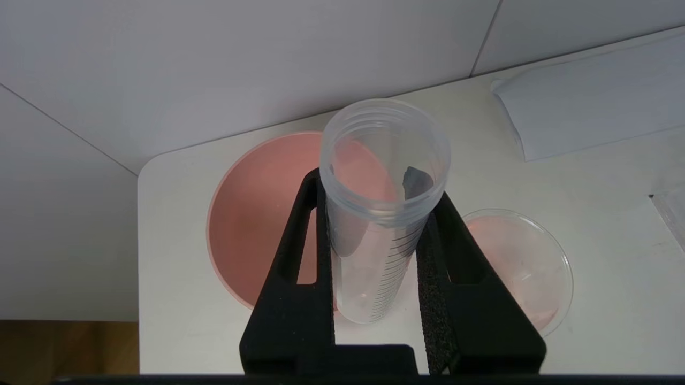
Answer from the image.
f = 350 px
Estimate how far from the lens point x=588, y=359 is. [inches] About 10.9in.
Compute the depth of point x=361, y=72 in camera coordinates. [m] About 0.342m.
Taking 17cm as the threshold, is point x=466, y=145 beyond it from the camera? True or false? True.
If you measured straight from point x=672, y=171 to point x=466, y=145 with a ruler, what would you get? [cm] About 19.2cm.
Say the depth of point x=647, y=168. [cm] About 33.2cm.
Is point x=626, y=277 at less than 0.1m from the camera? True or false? False.
